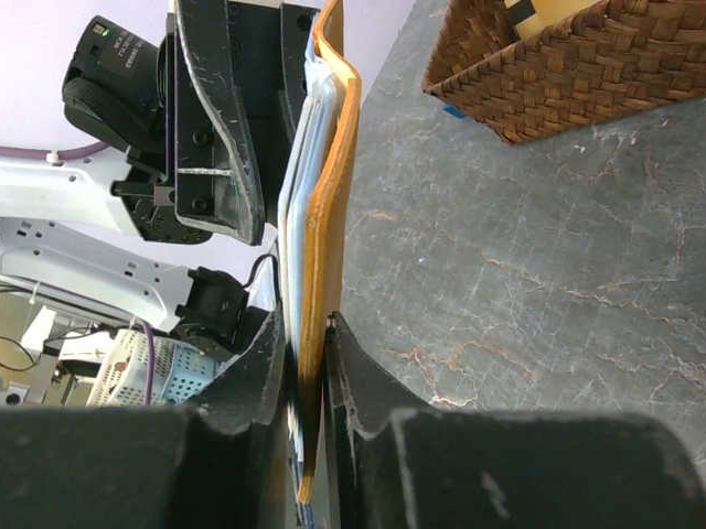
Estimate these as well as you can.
the basket at pixel (634, 55) distance from viewpoint: 209 mm
TCP lateral offset to the basket at pixel (634, 55): right 144 mm
